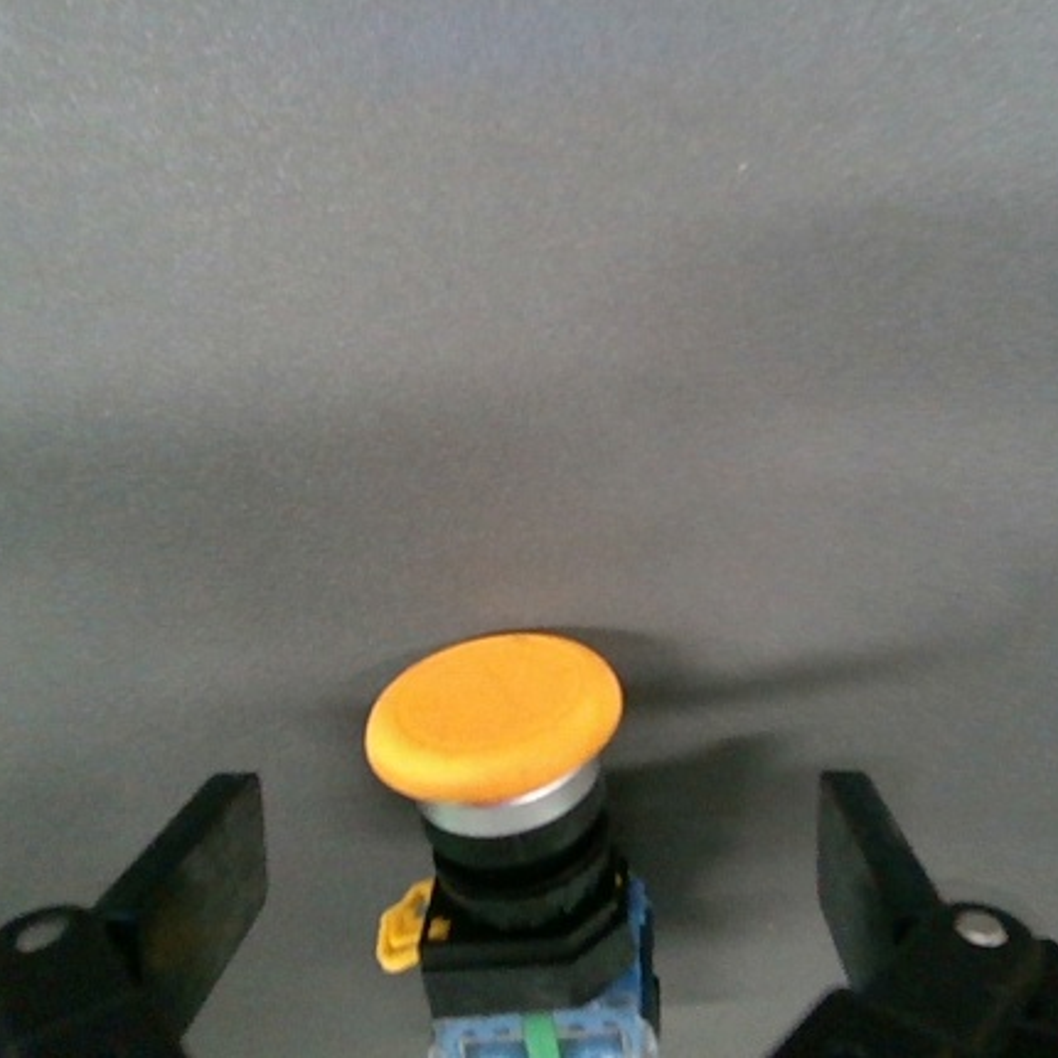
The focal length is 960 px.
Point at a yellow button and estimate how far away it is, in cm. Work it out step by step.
Position in the image: (498, 714)
Opposite edges: (368, 750), (619, 688)
Size in pixels = √((619 - 368)² + (750 - 688)²) = 259 px
Physical size ≈ 4.0 cm
Depth = focal length · physical size / size in pixels = 960 · 4.0 / 259 = 14.8 cm
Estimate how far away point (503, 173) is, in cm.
14.2
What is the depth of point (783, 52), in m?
0.135
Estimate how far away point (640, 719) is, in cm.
16.7
